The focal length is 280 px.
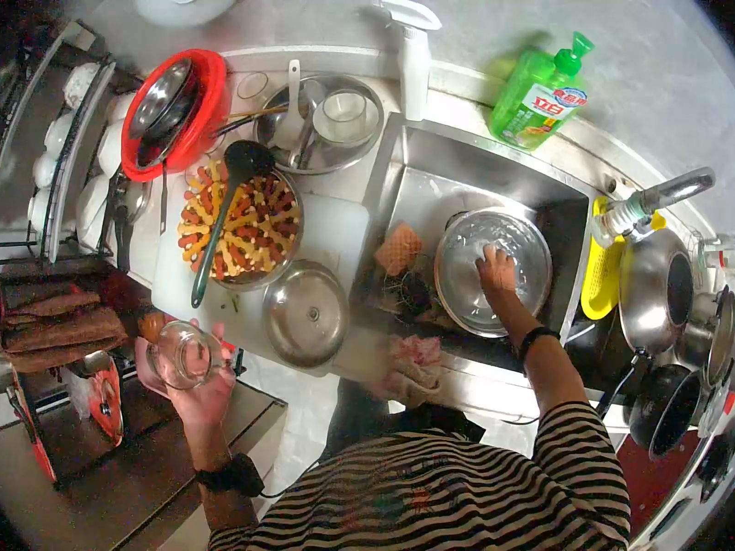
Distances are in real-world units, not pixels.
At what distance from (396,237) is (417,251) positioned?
6.0cm

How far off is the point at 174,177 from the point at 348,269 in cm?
47.0

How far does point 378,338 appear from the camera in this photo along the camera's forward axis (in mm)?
554

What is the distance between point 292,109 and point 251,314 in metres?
0.386

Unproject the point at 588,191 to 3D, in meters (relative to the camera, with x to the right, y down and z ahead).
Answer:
(0.447, -0.171, 0.421)

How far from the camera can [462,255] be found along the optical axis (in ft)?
1.997

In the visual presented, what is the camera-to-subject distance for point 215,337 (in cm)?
33.7

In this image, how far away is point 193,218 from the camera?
41.7 centimetres

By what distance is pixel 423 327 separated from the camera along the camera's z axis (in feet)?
2.129

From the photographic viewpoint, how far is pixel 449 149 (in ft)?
2.098

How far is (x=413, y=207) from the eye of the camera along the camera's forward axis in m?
0.653

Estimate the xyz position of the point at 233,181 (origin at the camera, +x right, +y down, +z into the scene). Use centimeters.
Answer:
(-22.3, -15.8, 41.4)

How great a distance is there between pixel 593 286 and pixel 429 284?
1.286 ft

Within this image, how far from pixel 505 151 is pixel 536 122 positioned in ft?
0.363

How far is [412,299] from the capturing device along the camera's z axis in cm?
65.1

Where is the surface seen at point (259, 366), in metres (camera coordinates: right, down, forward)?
(-0.531, 0.451, 1.270)

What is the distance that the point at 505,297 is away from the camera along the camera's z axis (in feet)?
1.630
